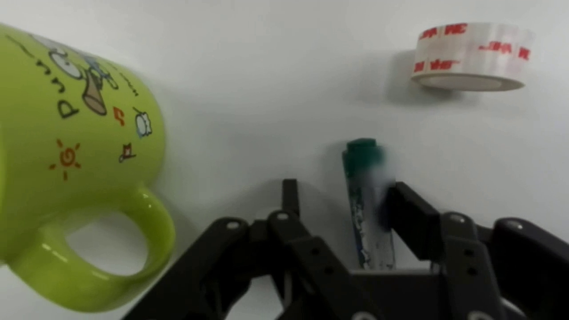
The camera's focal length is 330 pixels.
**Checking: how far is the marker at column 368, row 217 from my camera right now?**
0.152 m from the camera.

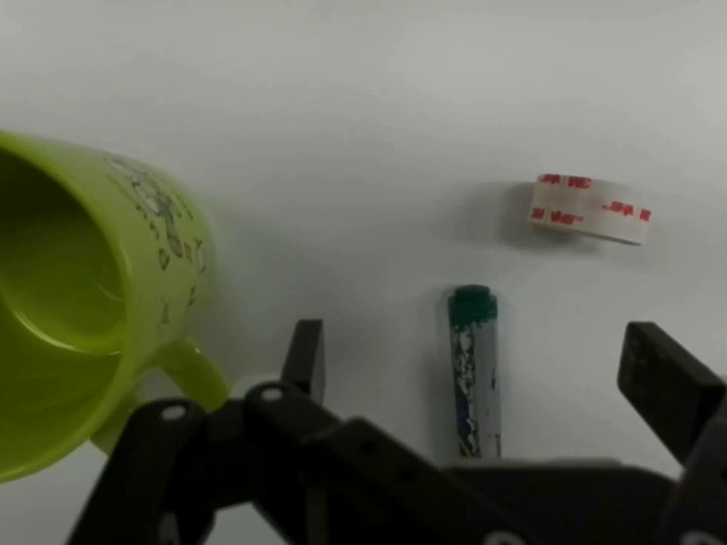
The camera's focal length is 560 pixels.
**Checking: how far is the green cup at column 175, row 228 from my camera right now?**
0.177 m from the camera.

